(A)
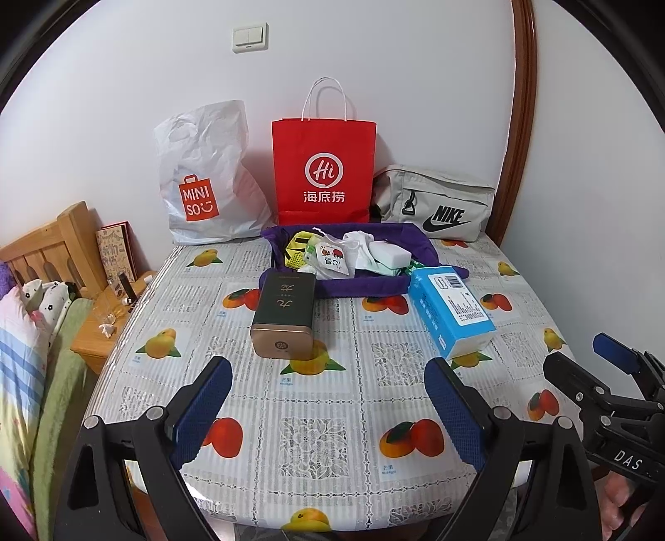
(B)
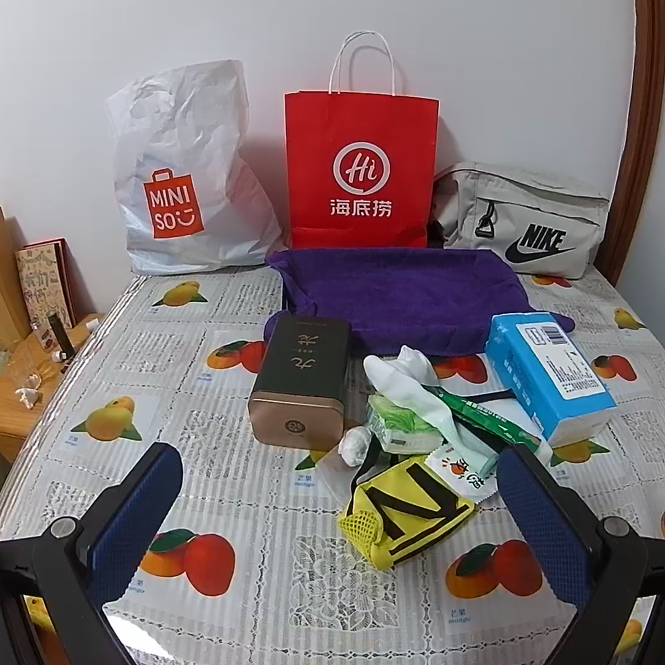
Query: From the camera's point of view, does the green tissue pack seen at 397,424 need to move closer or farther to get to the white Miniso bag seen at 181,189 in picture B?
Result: Farther
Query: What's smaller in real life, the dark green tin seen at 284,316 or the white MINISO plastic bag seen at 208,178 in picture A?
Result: The dark green tin
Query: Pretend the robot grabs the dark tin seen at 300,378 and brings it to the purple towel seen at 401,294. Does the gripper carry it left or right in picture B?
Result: Right
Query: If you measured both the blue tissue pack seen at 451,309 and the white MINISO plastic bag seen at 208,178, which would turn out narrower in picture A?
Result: The blue tissue pack
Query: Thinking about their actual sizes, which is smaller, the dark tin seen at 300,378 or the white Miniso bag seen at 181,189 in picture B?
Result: The dark tin
